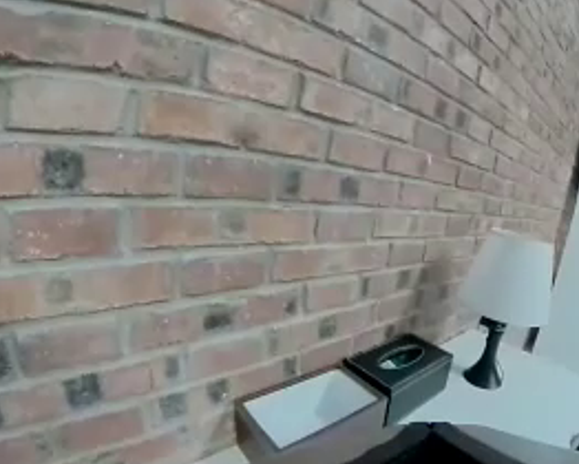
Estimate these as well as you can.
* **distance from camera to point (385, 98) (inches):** 20.2
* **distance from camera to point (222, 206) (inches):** 16.7
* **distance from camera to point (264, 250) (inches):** 18.5
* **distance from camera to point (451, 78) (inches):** 22.9
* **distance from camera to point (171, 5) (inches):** 13.0
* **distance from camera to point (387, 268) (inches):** 24.6
